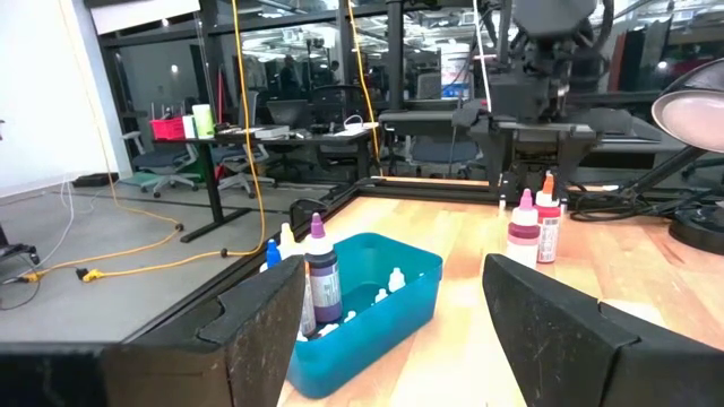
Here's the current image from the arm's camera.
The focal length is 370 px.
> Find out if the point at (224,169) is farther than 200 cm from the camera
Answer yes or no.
Yes
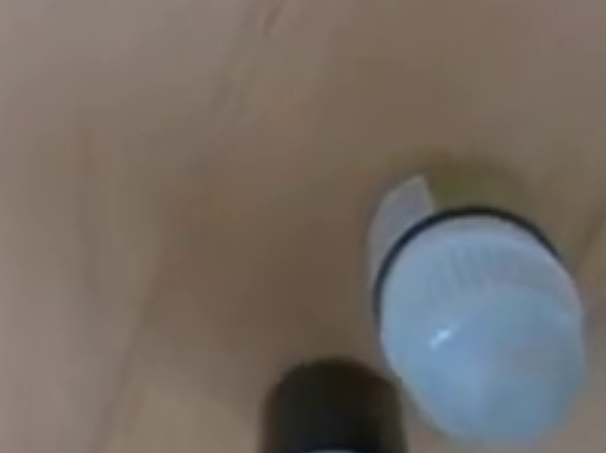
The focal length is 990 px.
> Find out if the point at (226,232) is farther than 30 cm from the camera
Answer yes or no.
No
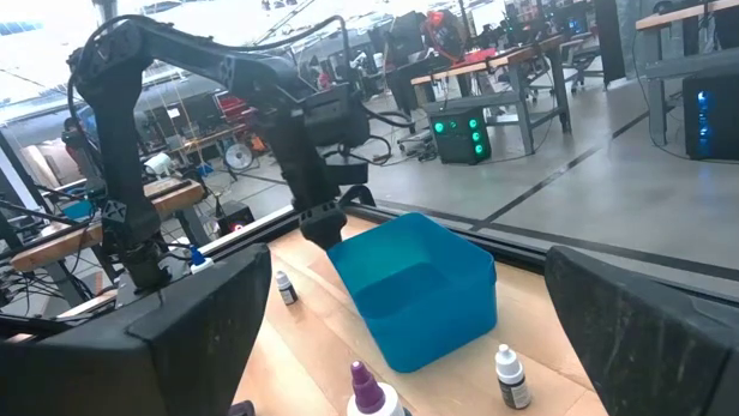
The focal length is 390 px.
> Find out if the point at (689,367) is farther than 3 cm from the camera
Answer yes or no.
Yes
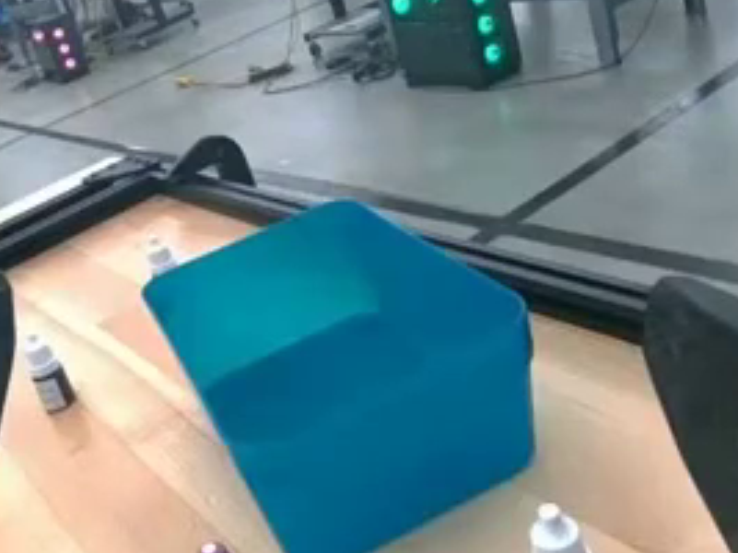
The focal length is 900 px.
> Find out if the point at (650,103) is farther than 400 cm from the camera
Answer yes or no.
No
